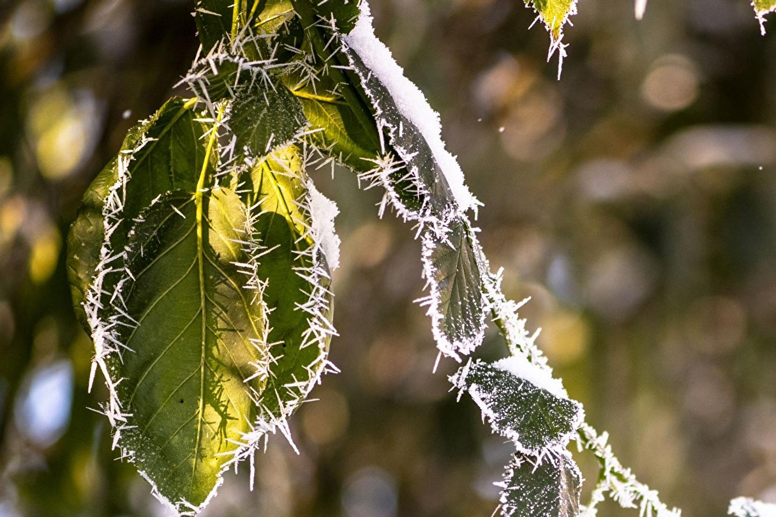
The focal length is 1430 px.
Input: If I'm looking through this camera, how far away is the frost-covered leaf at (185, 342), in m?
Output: 0.271
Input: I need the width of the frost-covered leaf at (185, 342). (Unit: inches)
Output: 1.2
